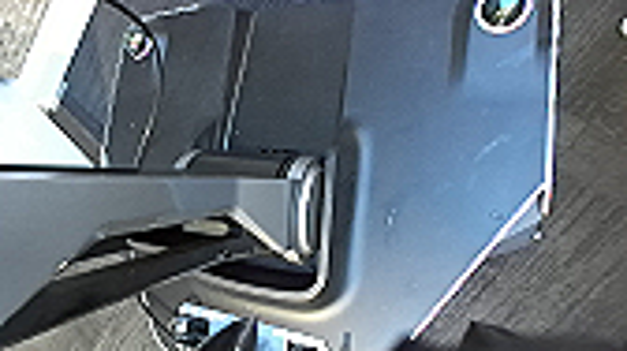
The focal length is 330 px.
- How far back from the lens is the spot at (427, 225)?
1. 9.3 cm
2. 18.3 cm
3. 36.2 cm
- 3
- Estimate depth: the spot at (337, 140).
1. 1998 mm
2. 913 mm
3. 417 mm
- 3
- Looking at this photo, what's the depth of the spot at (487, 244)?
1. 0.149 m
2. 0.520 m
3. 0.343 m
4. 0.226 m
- 3
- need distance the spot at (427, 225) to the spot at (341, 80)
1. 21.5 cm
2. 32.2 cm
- 1
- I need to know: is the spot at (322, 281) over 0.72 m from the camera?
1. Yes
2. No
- 2
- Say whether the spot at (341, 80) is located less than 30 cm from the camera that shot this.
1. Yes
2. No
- 2
